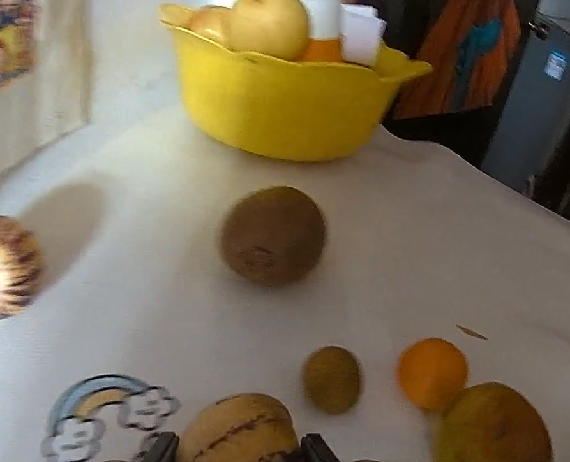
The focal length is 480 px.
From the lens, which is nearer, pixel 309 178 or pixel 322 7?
pixel 322 7

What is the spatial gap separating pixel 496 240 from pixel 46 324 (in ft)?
1.100

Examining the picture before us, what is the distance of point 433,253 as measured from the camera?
324 mm

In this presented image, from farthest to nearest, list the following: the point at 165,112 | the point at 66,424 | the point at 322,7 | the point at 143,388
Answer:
1. the point at 165,112
2. the point at 322,7
3. the point at 143,388
4. the point at 66,424

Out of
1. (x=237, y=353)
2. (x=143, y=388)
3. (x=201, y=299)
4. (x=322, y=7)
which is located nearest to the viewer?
(x=143, y=388)

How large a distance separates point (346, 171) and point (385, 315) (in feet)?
0.535

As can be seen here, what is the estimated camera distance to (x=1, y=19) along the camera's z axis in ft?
0.683

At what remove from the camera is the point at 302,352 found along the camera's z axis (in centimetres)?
22.4

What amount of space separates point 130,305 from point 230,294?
0.172ft

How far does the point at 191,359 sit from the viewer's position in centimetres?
20.6

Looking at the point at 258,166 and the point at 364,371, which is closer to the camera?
the point at 364,371

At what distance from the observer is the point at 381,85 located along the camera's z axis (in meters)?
0.328

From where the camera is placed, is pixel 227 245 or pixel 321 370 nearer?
pixel 321 370

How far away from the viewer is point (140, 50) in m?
0.366

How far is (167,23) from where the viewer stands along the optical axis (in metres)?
0.340

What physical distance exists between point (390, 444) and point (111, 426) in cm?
12.1

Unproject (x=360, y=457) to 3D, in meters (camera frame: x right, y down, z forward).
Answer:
(0.034, 0.094, 0.182)

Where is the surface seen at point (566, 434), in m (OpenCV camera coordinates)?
(0.163, 0.104, 0.215)

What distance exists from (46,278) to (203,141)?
0.191 meters

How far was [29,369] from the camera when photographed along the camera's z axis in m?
0.179

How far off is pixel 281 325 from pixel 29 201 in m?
0.181

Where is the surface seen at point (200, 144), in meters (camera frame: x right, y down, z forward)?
(-0.066, -0.071, 0.375)

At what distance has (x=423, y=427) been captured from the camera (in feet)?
0.664
